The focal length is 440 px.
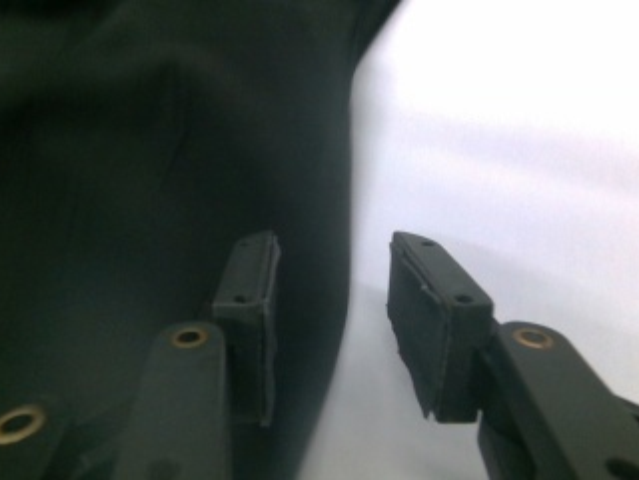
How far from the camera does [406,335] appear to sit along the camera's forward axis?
0.09 meters

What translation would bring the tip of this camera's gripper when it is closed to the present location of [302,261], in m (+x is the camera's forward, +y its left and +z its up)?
(0.027, 0.008, 0.000)

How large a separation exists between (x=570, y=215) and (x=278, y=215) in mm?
97

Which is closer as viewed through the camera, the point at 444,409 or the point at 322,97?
the point at 444,409

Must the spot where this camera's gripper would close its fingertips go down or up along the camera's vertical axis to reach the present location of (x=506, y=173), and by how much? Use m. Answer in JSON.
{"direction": "up", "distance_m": 0.030}

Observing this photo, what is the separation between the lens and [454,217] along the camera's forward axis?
152 millimetres

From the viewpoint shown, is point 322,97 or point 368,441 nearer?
point 368,441

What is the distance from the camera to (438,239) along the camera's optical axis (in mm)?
151

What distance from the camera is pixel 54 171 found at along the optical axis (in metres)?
0.16

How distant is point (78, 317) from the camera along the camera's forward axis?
13.2cm

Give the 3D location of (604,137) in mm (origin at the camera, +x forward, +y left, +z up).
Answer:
(157, -99, 36)

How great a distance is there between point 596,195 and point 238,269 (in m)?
0.13

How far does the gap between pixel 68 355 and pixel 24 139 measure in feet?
0.33

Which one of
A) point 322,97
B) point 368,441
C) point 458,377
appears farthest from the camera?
point 322,97

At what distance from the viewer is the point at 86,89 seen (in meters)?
0.17

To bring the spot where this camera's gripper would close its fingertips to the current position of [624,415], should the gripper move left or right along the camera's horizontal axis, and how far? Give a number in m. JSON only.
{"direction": "right", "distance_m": 0.034}

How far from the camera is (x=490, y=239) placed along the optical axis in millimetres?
148

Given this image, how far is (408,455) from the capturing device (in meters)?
0.12

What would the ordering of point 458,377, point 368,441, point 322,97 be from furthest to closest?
point 322,97 > point 368,441 > point 458,377

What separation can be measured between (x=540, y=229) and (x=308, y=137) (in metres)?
0.09

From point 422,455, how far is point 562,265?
2.88 inches

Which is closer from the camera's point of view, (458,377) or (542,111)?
(458,377)

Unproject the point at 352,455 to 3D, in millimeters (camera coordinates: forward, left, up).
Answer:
(127, -9, -62)

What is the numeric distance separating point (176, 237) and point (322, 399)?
0.07m

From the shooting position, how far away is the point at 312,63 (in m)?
0.17

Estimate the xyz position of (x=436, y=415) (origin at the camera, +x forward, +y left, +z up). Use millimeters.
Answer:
(78, -21, -31)

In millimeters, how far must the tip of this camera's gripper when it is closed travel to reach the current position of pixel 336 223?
37
